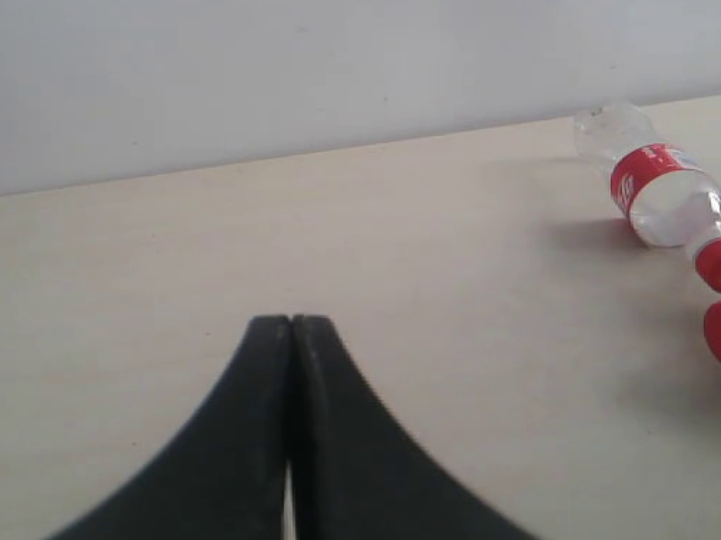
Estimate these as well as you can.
How far forward of the tool tip is the small bottle, along the tool axis (cm)?
=> 34.9 cm.
